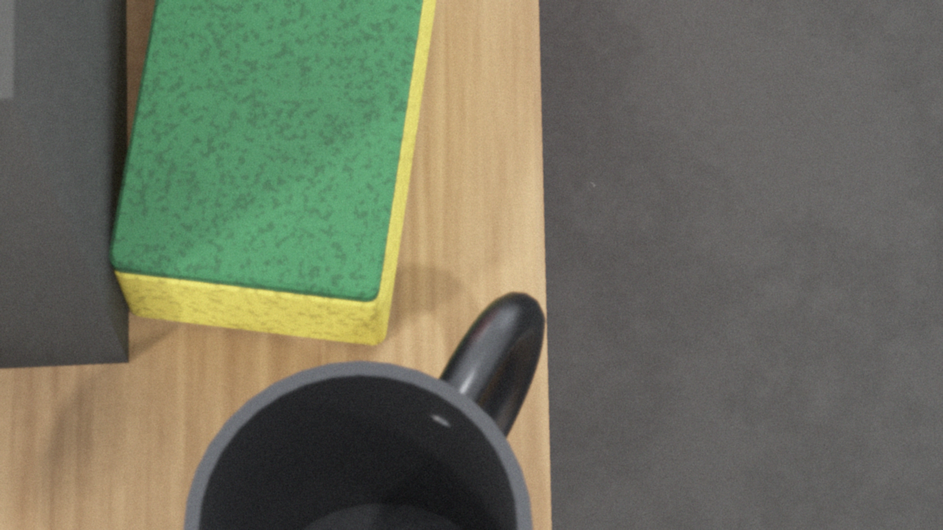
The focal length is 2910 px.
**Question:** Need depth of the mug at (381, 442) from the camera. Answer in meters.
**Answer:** ~0.631 meters

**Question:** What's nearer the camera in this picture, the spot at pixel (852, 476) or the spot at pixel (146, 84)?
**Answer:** the spot at pixel (146, 84)

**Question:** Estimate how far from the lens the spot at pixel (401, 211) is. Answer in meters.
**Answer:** ~0.702 meters

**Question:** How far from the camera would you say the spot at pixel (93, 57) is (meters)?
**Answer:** ~0.660 meters

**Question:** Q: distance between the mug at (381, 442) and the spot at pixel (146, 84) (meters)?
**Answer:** ~0.110 meters

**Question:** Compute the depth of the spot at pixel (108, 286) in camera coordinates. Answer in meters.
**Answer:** ~0.668 meters

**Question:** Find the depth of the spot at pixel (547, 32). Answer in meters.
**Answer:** ~1.582 meters

